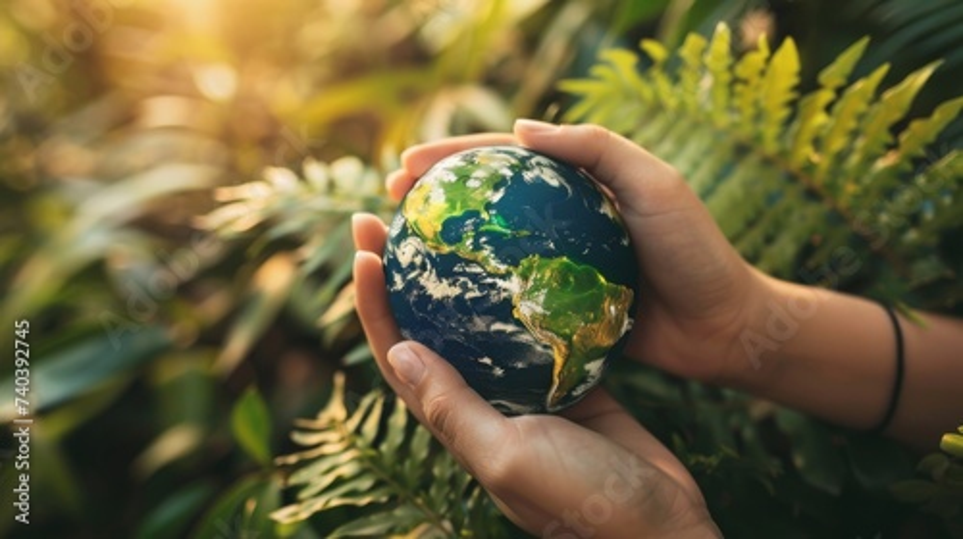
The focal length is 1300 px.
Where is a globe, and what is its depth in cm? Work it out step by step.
Position in the image: (513, 276)
Edges: (436, 164), (590, 387)
Size in pixels = √((590 - 436)² + (387 - 164)²) = 271 px
Actual size ≈ 9.8 cm
Distance = focal length · actual size / size in pixels = 1300 · 9.8 / 271 = 47.0 cm
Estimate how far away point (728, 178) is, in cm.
55.3
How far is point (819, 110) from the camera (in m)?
0.528
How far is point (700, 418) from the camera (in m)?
0.544
